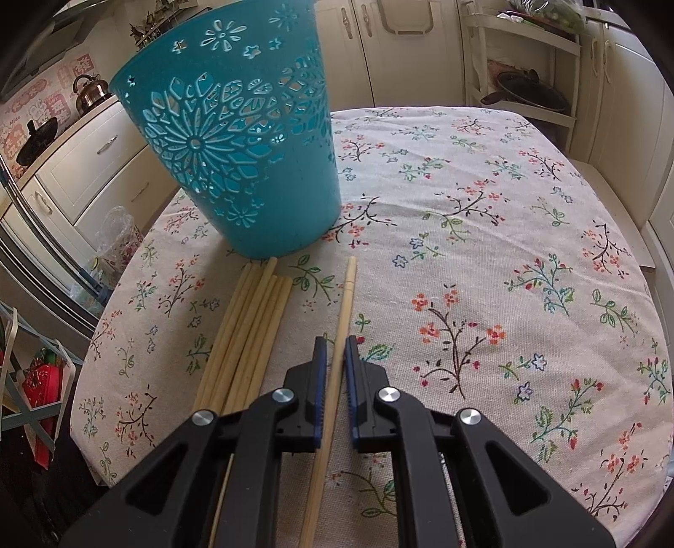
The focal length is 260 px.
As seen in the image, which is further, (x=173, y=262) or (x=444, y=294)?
(x=173, y=262)

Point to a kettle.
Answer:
(90, 91)

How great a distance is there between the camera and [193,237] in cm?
22.2

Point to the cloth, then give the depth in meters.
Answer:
(484,253), 0.144 meters

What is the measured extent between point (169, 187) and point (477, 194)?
1521 millimetres

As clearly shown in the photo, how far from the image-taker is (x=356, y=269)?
0.159 metres

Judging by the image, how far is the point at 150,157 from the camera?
0.983 metres

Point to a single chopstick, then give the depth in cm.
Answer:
(348,291), 15.0 cm

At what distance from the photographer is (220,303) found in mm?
166

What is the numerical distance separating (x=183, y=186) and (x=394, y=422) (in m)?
0.161

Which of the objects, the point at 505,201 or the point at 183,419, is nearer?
the point at 183,419

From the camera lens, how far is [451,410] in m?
0.099

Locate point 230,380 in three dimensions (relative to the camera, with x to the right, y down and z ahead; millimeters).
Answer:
(-60, 55, 129)

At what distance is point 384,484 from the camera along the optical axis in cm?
8.5

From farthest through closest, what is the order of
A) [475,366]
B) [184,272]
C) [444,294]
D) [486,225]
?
[184,272] > [486,225] > [444,294] > [475,366]

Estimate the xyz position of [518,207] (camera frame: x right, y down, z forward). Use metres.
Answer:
(0.141, -0.058, 0.159)

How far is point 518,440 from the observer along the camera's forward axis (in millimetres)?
79

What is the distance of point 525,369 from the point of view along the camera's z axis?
3.85 inches

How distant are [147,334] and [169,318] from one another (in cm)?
2.7

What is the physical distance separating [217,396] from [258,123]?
14.2 cm
